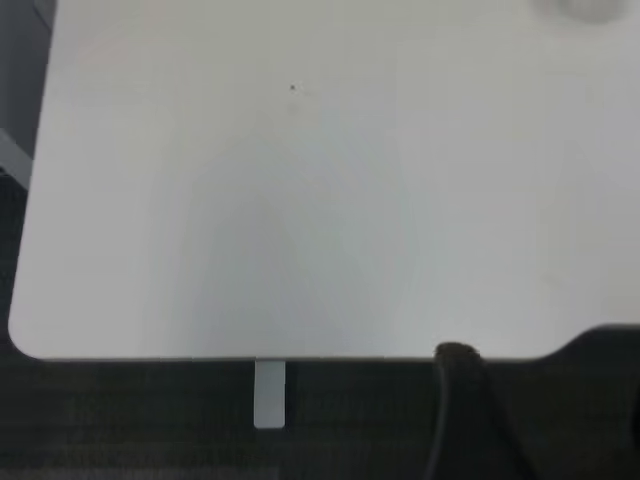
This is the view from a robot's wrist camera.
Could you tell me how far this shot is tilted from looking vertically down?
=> roughly 20°
